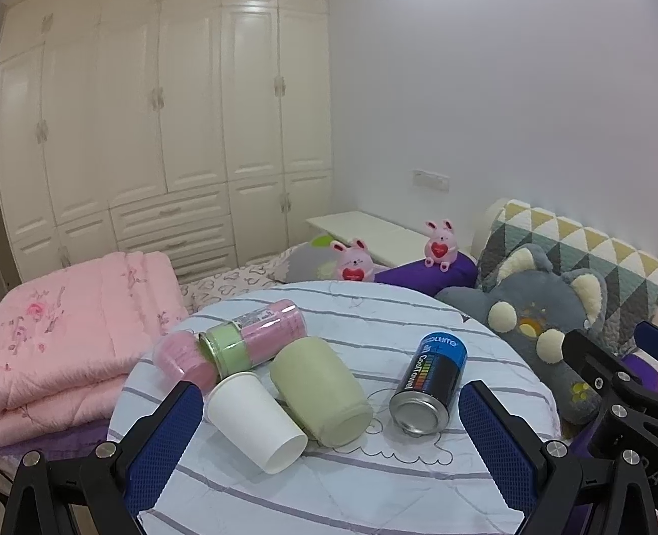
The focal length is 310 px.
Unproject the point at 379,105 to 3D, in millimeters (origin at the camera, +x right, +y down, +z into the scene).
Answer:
(294, -956, 1636)

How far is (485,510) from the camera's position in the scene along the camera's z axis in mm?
185

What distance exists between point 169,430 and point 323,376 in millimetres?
224

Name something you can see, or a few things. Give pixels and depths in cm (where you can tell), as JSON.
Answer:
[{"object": "white paper cup", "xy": [256, 421], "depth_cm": 24.5}, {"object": "can", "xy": [429, 383], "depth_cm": 27.6}, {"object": "grey plush toy", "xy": [537, 325], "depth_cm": 70.2}, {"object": "folded pink quilt", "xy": [54, 335]}, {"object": "round striped table", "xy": [336, 497], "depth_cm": 21.9}, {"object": "pale green cup", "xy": [319, 392], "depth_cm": 27.7}]

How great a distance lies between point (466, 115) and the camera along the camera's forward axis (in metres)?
1.16

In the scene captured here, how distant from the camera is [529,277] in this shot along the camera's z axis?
0.77 meters

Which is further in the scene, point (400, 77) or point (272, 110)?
point (272, 110)

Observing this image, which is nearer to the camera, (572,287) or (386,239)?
(572,287)

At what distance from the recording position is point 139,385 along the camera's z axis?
0.34 meters

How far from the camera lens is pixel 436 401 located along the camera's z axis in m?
0.26

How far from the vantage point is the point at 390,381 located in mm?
359

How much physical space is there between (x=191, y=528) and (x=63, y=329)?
899 mm

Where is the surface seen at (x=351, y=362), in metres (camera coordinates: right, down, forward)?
(0.030, 0.124, 0.394)

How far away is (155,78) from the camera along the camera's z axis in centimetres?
139.8

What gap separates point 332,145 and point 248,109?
2.232 ft

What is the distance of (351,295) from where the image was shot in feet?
1.82

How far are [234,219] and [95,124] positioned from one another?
1.16m

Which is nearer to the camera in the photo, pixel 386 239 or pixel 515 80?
pixel 515 80
